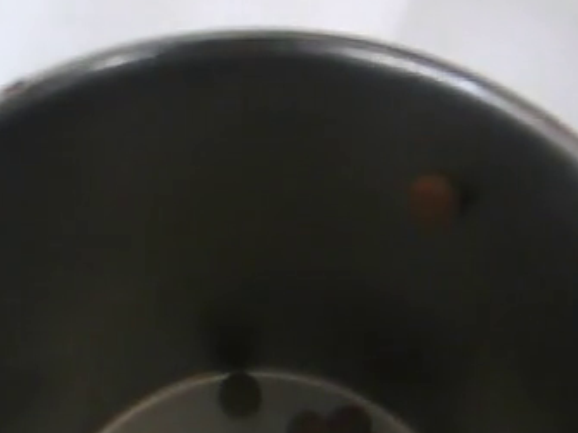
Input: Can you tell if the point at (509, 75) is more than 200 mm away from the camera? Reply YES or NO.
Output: YES
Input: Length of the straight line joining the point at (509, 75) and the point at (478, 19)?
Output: 30 mm
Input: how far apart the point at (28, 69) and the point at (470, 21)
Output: 208 mm
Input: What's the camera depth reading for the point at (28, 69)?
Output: 388 mm
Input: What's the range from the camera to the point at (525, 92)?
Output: 417 mm
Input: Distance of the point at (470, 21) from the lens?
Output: 412 mm
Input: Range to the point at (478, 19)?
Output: 412 mm
